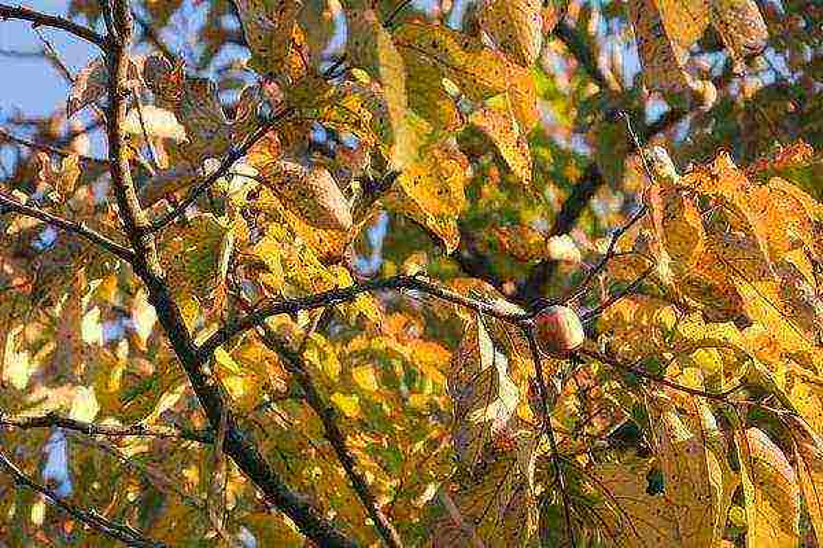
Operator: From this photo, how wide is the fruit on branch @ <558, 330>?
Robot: 0.03m
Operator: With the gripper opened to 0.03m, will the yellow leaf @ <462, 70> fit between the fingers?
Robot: no
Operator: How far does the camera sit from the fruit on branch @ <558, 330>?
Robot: 1.32m
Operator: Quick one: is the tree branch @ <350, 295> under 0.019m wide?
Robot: yes
